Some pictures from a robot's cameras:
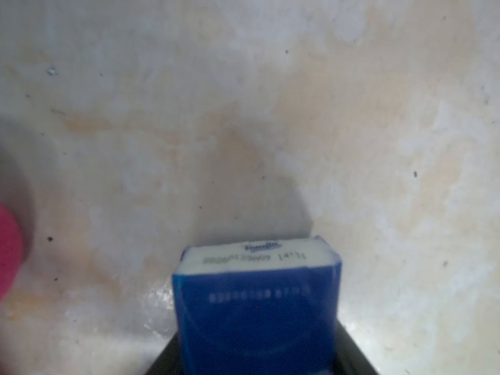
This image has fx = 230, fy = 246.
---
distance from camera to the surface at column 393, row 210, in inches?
3.6in.
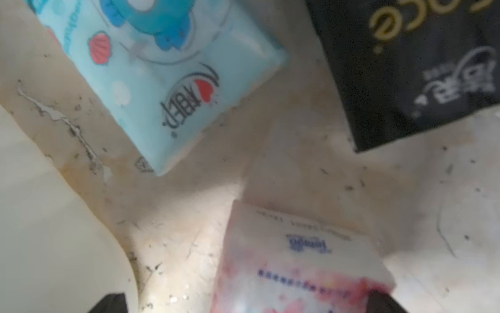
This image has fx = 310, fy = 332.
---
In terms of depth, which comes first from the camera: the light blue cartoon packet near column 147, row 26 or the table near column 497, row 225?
The light blue cartoon packet.
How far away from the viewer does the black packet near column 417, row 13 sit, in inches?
2.8in.
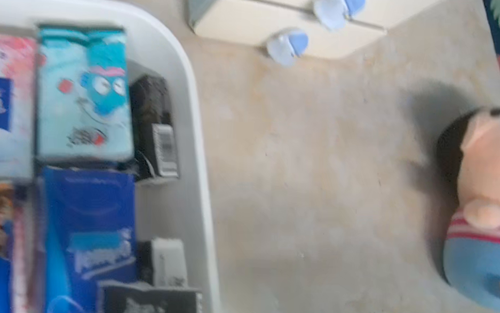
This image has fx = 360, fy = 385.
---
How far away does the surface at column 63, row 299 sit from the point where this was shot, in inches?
6.0in.
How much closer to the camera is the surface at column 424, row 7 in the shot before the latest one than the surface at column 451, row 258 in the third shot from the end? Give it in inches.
0.9in.
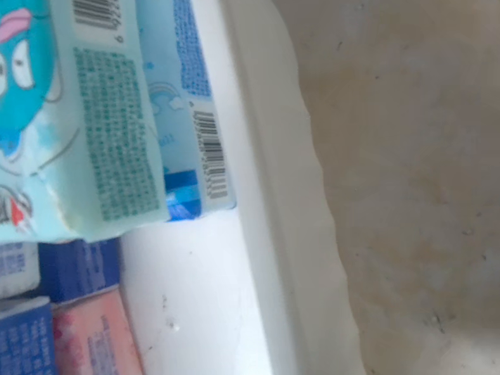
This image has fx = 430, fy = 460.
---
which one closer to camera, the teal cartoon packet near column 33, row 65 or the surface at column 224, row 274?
The teal cartoon packet near column 33, row 65.
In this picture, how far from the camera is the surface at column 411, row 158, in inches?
4.8in.
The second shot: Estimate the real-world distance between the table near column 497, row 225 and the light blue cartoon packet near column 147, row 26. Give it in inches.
4.8in.
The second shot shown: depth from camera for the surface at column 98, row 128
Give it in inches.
4.9in.
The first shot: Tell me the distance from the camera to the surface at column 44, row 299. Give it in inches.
3.8in.
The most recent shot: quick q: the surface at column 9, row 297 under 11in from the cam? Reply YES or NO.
YES.
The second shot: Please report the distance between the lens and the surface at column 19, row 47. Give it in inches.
4.8in.
